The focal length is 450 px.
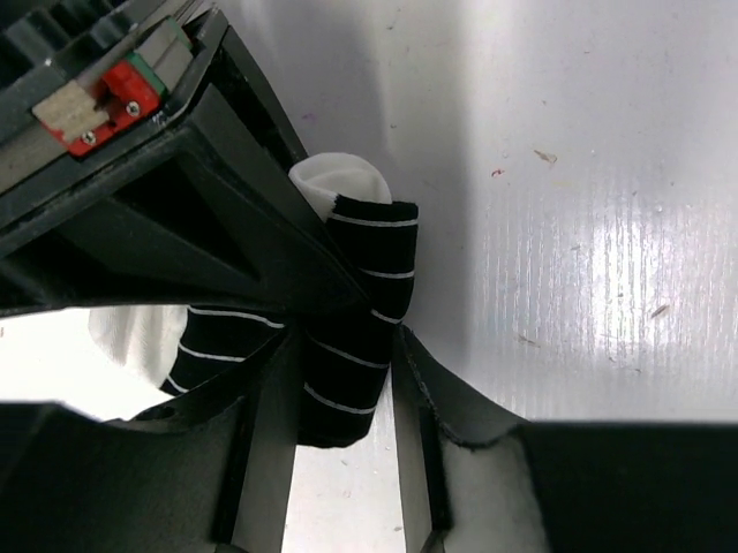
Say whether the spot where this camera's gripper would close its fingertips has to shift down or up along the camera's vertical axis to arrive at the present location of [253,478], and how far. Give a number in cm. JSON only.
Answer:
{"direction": "down", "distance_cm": 1.9}

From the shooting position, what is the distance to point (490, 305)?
14.9 centimetres

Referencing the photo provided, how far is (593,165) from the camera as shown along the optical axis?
0.13 metres

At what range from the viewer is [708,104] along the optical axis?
0.12m

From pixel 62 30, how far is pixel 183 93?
19 millimetres

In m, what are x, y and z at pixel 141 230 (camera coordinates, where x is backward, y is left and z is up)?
(-0.099, 0.050, 0.011)

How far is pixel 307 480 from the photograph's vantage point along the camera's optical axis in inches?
7.32

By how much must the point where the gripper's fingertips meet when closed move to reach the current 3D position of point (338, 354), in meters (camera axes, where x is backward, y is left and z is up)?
(0.008, 0.003, -0.006)

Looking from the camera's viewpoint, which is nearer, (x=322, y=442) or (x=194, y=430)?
(x=194, y=430)

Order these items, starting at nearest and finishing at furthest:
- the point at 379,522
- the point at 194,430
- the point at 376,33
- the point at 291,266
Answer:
the point at 194,430 → the point at 291,266 → the point at 376,33 → the point at 379,522

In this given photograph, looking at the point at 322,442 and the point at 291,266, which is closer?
the point at 291,266

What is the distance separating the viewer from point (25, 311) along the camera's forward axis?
0.11 metres

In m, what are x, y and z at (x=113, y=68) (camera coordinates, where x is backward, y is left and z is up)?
(-0.069, 0.039, 0.033)

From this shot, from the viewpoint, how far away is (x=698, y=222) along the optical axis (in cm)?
12.8

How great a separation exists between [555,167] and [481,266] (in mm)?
37

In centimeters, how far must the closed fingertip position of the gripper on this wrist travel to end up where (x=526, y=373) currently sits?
6.1

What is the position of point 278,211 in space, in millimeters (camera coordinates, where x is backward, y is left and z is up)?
(-99, 19, 15)

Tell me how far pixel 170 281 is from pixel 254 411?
0.05 meters

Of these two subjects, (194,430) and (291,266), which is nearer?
(194,430)

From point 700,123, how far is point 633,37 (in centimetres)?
3.0

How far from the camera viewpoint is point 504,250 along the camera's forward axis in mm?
144

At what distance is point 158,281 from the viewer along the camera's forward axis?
0.12 meters

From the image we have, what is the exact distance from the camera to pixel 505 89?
0.438 feet

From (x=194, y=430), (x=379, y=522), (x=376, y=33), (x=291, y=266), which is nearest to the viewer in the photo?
(x=194, y=430)

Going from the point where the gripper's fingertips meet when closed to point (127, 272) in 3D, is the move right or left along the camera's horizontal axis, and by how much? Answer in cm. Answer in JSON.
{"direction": "left", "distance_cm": 5.4}

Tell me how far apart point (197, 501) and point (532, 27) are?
5.57 inches

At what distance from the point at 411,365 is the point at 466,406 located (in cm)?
2.4
